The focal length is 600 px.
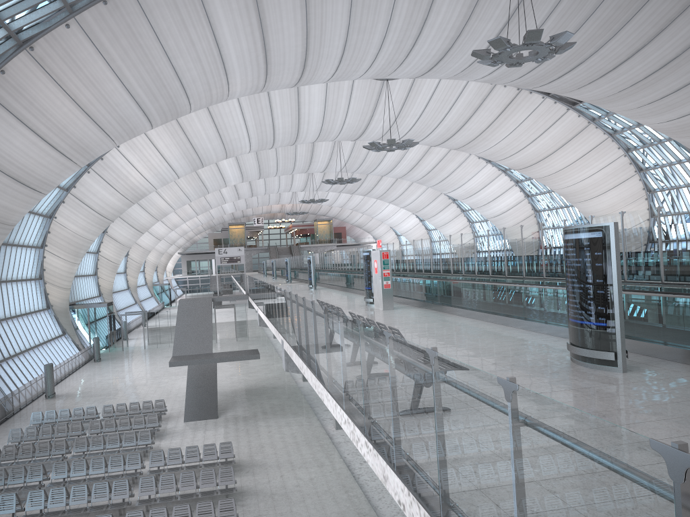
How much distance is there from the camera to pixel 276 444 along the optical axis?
71.2 feet

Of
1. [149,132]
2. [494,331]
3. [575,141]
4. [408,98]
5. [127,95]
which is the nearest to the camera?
[494,331]

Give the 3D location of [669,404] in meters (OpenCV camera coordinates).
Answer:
(3.19, 1.44, 5.87)

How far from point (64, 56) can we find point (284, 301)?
1700cm

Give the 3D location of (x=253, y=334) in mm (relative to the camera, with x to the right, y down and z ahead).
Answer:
(-8589, 7131, 56214)

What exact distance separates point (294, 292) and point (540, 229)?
18.9 m

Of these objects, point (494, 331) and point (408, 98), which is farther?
point (408, 98)

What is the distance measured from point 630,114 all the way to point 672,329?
113 ft

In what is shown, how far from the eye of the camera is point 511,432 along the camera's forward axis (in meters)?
2.57

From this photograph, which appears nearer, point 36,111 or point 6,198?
point 36,111

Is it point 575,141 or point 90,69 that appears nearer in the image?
point 90,69

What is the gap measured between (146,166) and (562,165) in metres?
34.2

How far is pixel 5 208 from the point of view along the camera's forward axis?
1069 inches

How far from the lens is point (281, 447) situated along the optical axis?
69.8 feet

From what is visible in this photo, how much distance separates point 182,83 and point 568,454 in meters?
28.0

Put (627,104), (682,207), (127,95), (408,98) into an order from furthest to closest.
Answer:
(408,98) → (627,104) → (127,95) → (682,207)

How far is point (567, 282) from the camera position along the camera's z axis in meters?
8.34

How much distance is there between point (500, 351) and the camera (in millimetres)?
9564

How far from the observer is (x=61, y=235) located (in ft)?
141

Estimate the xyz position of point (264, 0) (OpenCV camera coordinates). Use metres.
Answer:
(-3.33, -10.70, 24.74)

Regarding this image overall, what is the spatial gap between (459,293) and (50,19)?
17988 mm

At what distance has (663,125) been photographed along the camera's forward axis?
37.6 metres

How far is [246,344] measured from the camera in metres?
49.4
